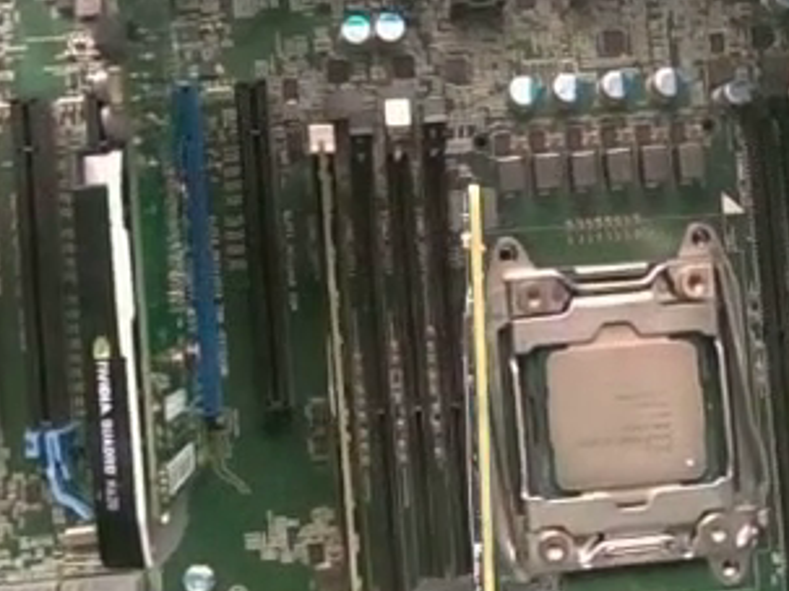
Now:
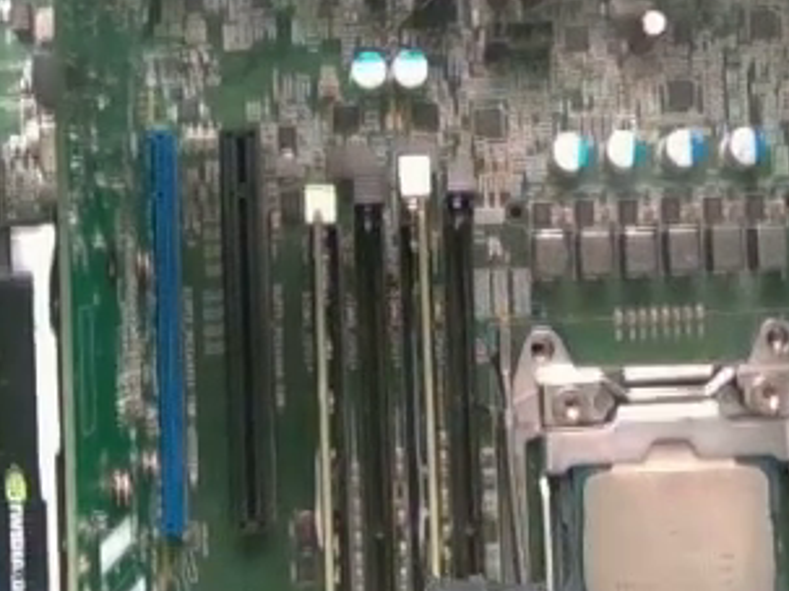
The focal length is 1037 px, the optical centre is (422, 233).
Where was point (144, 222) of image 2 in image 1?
[178, 159]
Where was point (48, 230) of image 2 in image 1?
[115, 154]
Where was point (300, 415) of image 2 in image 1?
[310, 317]
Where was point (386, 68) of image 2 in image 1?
[370, 28]
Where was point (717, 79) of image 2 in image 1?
[642, 28]
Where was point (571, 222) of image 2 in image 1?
[527, 148]
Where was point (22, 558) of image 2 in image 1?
[108, 403]
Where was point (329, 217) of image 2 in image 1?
[330, 148]
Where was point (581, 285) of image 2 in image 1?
[537, 199]
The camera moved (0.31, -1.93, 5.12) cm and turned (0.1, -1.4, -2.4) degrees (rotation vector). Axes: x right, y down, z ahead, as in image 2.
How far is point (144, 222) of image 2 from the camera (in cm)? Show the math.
Same point in image 1: (178, 159)
Lens distortion: small
Corrected for the turn = (178, 159) rotated by (-0.1, 1.4, 2.4) degrees = (208, 152)
Parallax in y = 152 - 222 = -70 px
Pixels from centre = 152 - 233 = -81 px
Depth = (focal length * move down - pixels from centre * move ahead) / parallax = (1037 * (-1.93) - (-81) * 5.12) / (-70) = (-2001.41 - (-414.72)) / (-70) = -1586.69 / (-70) = 22.7 cm
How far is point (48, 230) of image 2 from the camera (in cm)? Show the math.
Same point in image 1: (115, 154)
Lens distortion: small
Corrected for the turn = (115, 154) rotated by (-0.1, 1.4, 2.4) degrees = (146, 144)
Parallax in x = 146 - 48 = 98 px
Pixels from centre = 146 - 422 = -276 px
Depth = (focal length * move right - pixels from centre * move ahead) / parallax = (1037 * 0.31 - (-276) * 5.12) / 98 = (321.47 - (-1413.12)) / 98 = 1734.59 / 98 = 17.7 cm
